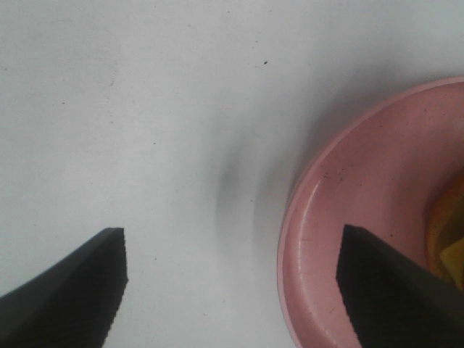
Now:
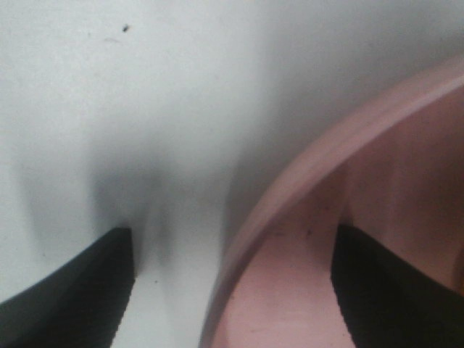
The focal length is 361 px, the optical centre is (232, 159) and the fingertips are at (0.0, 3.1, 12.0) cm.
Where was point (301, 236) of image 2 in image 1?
[337, 181]
